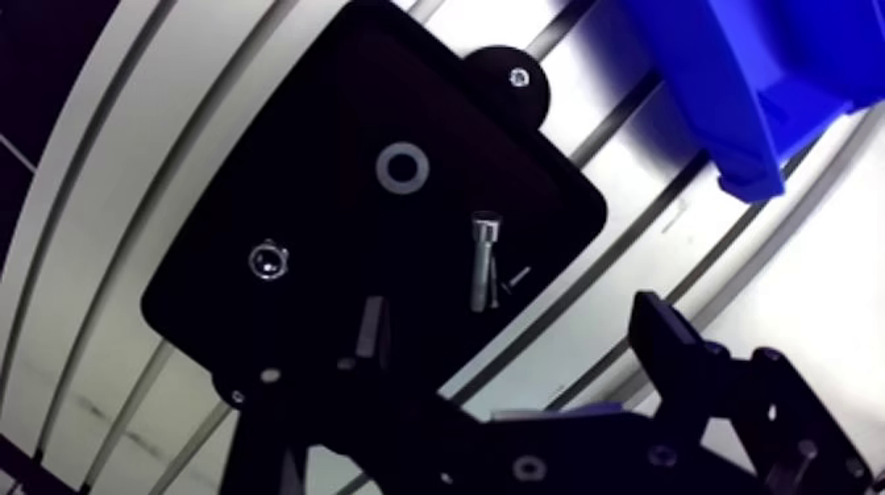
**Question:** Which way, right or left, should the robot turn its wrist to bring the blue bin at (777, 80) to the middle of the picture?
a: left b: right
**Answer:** b

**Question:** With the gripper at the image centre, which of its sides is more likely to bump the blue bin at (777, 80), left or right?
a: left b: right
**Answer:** b

